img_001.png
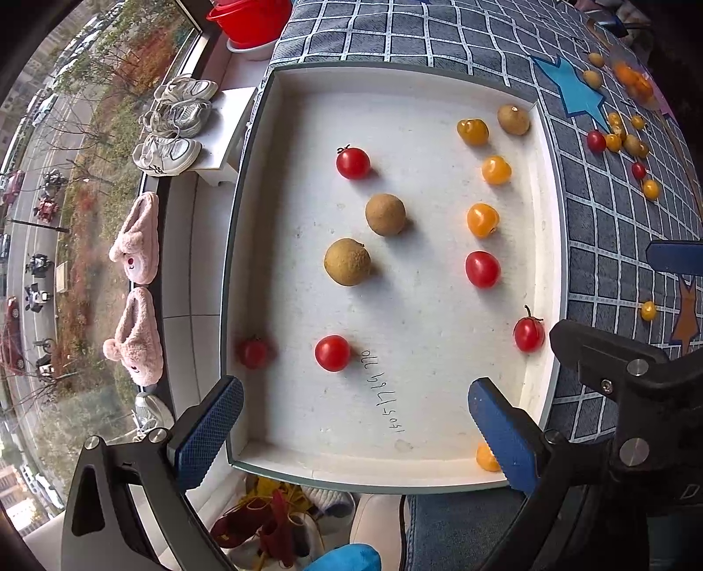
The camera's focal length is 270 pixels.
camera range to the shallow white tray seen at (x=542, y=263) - 15.6 cm
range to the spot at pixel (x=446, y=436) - 16.8 cm
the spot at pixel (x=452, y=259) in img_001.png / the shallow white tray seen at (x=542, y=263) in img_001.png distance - 6.9 cm
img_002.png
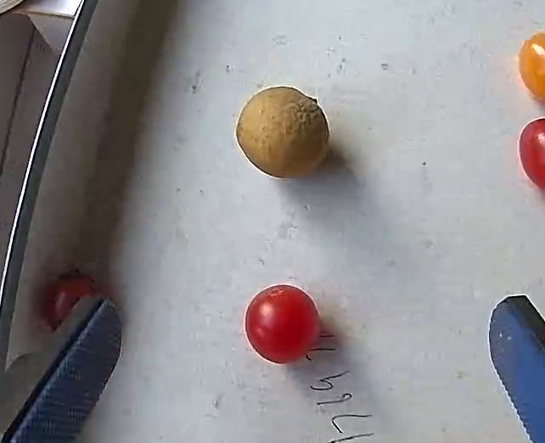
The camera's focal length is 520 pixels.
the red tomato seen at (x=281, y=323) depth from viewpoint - 13.9 cm
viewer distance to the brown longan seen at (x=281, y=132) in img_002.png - 14.1 cm
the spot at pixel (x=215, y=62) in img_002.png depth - 17.6 cm
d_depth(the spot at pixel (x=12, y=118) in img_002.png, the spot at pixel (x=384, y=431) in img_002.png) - 67.5 cm
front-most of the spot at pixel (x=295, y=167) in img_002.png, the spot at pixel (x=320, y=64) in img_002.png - The spot at pixel (x=295, y=167) in img_002.png
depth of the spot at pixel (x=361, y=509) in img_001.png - 29.1 cm
